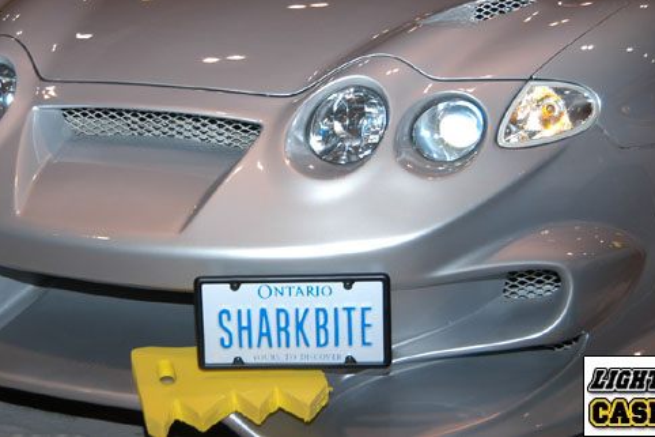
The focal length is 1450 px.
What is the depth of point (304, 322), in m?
2.325
